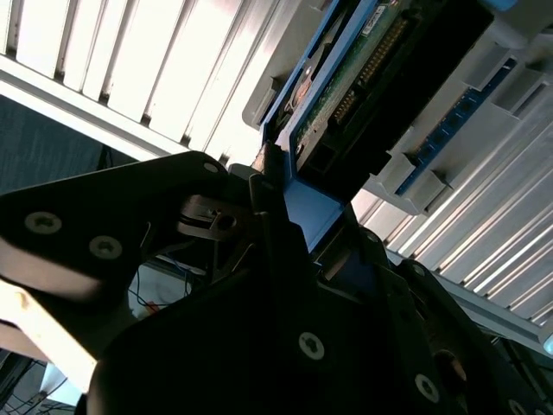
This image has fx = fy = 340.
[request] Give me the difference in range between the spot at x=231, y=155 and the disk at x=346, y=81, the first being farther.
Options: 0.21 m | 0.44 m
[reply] 0.21 m
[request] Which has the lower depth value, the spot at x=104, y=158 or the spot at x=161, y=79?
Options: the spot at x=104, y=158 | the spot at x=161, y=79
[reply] the spot at x=161, y=79
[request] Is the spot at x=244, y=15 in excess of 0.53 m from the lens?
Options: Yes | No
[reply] No
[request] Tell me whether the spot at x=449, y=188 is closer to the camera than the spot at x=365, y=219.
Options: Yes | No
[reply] Yes
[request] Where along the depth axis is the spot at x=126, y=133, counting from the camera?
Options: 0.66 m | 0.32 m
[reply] 0.32 m
